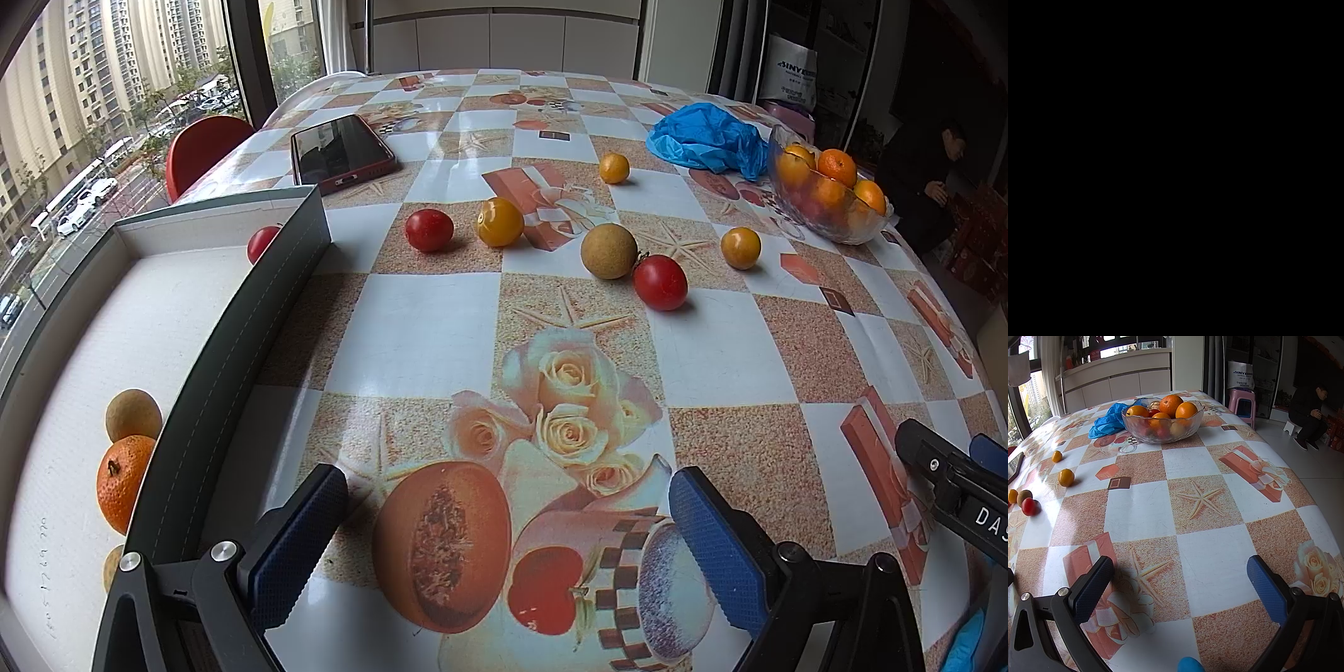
What depth does the camera see the spot at pixel (1108, 588) at? [centimeters] A rough figure will do.
Looking through the camera, the spot at pixel (1108, 588) is about 10 cm away.
Could you check which is nearer to the camera, the spot at pixel (1210, 537) or the spot at pixel (1315, 498)?
For the spot at pixel (1210, 537) versus the spot at pixel (1315, 498), closer to the camera is the spot at pixel (1210, 537).
Is it the spot at pixel (1155, 404) or the spot at pixel (1288, 482) that's farther from the camera?
Comparing the spot at pixel (1155, 404) with the spot at pixel (1288, 482), the object at greater depth is the spot at pixel (1155, 404).
How far back from the lens is the spot at pixel (1171, 597)? [centimeters] A rough figure will do.
Seen from the camera, the spot at pixel (1171, 597) lies at a depth of 9 cm.
